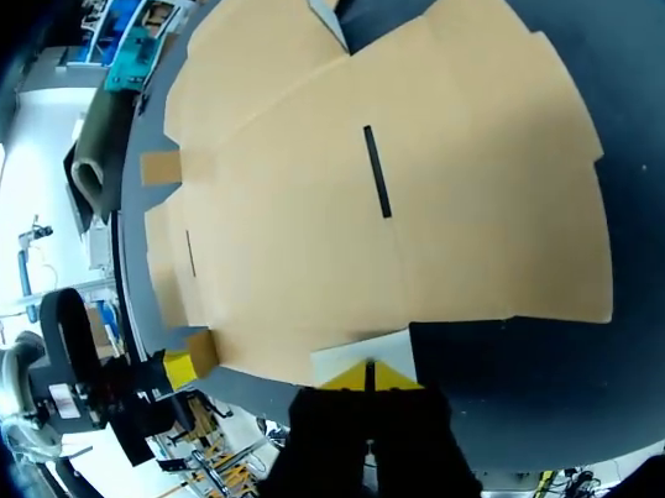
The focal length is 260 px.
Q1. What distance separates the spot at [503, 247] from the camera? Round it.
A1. Somewhere near 3 in.

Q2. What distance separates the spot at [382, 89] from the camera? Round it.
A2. Somewhere near 4 in.

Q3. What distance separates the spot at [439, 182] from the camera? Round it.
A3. Somewhere near 4 in.

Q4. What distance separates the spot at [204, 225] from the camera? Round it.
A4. Somewhere near 8 in.

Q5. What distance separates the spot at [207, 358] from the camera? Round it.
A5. Somewhere near 8 in.

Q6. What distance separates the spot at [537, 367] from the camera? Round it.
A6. Somewhere near 3 in.

